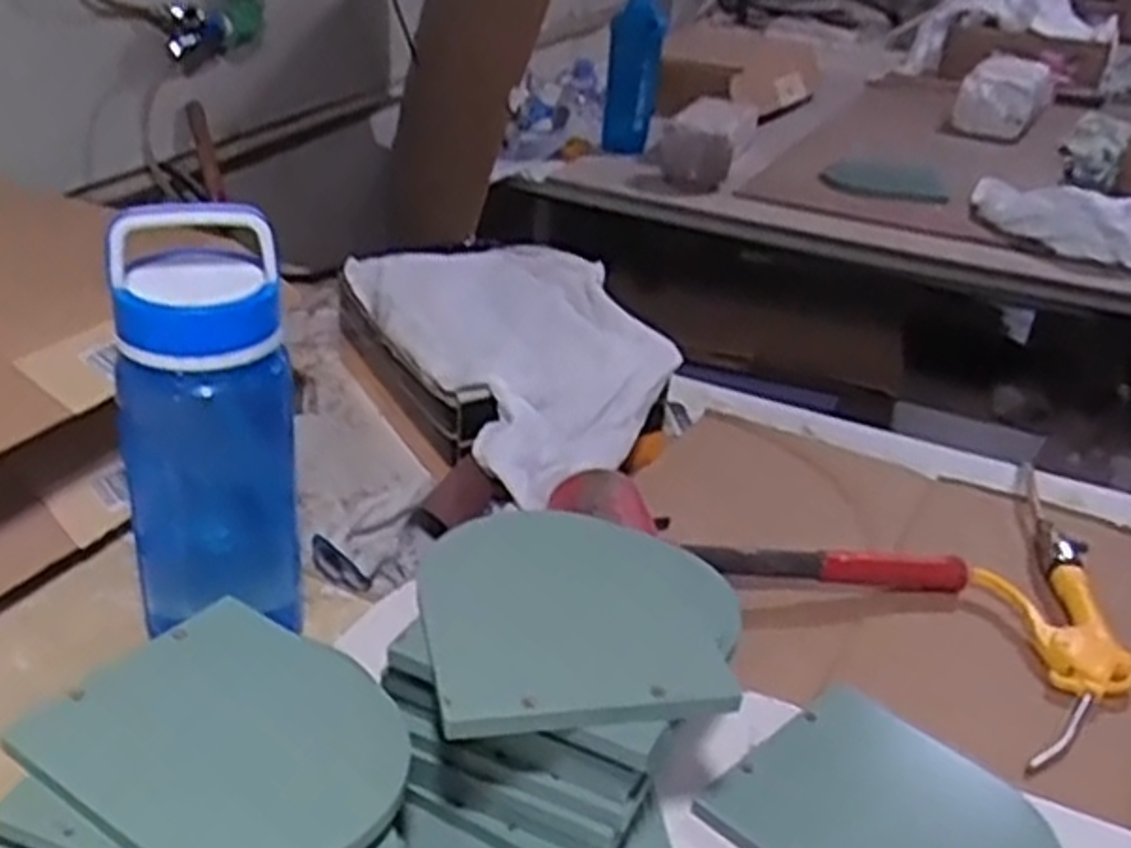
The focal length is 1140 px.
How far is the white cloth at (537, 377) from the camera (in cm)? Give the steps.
Edge pixels: (417, 253), (612, 470)
True size ≈ 26.0 cm
Apparent size = √((612 - 417)² + (470 - 253)²) = 292 px
Depth = focal length × true size / apparent size = 1140 × 26.0 / 292 = 101.5 cm
